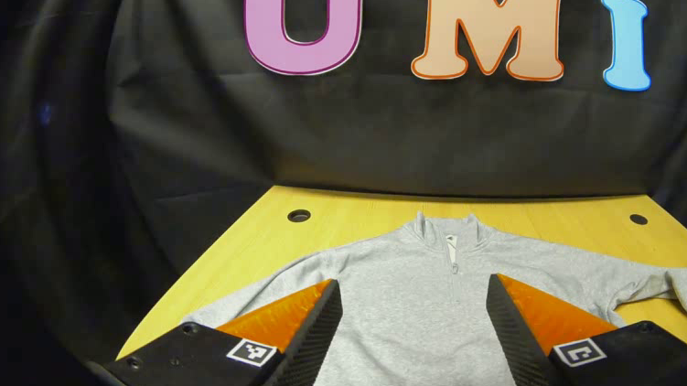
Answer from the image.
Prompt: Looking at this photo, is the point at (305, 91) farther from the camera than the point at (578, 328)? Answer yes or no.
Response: Yes.

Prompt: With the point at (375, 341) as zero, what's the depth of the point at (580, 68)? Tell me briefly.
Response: Depth difference is 2.5 inches.

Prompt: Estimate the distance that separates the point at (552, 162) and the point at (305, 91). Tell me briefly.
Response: My estimate is 23.1 inches.

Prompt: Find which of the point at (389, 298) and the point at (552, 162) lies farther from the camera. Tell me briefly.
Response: The point at (552, 162).

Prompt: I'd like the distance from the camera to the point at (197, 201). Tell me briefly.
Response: The depth is 29.2 inches.

